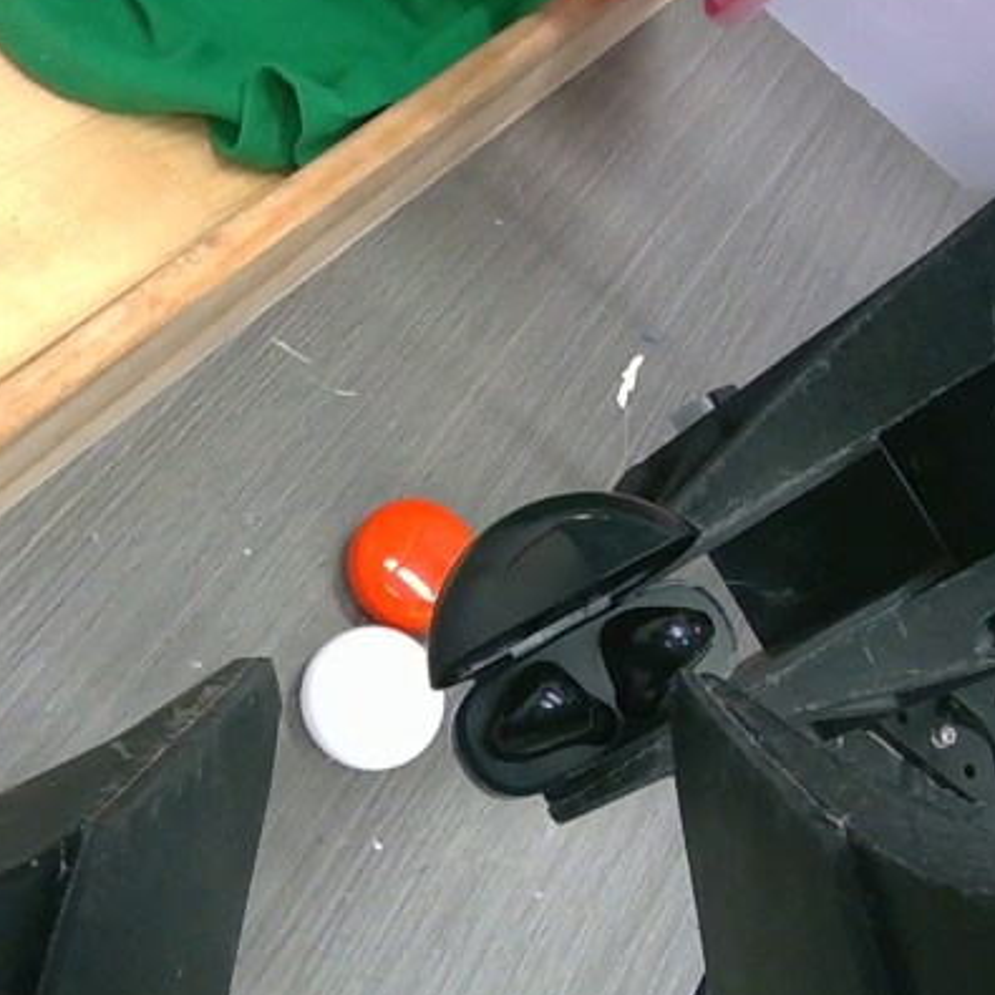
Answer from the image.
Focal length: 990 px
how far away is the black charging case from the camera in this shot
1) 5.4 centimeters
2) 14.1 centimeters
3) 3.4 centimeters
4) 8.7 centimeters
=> 2
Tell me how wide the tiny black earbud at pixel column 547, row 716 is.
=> 1.6 centimeters
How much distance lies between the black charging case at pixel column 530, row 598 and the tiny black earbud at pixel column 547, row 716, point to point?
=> 1.9 centimeters
